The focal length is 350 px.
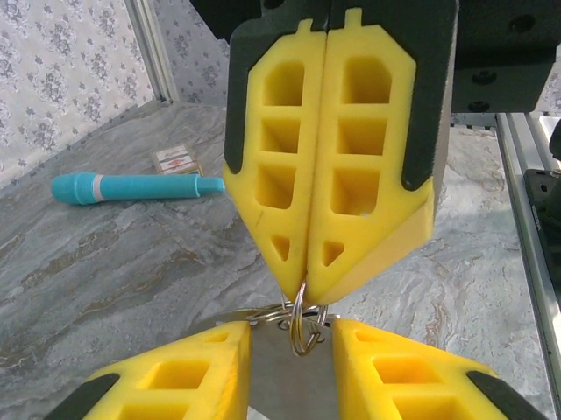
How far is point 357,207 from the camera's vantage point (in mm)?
90

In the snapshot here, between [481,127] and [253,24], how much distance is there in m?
0.649

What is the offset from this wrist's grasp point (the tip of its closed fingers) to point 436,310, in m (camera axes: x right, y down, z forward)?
(0.140, 0.058, 0.224)

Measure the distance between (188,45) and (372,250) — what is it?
0.818 metres

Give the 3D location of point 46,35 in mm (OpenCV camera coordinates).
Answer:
(-404, -297, 576)

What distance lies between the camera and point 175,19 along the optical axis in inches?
28.86

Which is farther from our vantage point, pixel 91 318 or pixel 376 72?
pixel 91 318

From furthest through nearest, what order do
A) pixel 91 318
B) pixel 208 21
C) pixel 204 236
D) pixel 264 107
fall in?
pixel 204 236 → pixel 91 318 → pixel 208 21 → pixel 264 107

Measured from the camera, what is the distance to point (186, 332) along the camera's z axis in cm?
31.9

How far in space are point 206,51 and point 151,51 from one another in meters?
0.132

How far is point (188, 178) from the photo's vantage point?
1.528ft

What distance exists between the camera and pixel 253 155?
8.5cm

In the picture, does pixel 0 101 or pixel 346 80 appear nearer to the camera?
pixel 346 80

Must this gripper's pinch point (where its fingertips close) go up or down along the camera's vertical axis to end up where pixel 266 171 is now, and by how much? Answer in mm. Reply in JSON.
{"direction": "up", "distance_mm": 45}

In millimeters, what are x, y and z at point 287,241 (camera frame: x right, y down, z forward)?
(1, 7, 84)

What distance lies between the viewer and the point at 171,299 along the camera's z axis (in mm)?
348

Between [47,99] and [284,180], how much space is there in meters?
0.679

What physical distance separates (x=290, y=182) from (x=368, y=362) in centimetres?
4.5

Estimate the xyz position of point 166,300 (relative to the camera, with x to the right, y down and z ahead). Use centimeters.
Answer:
(-12.0, 9.2, 34.9)

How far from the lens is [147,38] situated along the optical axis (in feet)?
2.486

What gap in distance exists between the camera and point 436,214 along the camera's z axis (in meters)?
0.416

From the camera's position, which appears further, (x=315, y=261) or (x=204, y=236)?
(x=204, y=236)

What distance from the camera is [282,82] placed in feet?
0.284

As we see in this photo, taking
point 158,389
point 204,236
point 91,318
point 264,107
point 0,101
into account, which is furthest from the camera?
point 0,101

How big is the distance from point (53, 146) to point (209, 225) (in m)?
0.394

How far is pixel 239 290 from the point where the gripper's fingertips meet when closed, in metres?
0.266

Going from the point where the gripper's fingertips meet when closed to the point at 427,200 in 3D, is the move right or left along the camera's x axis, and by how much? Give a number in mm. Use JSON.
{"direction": "right", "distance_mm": 27}
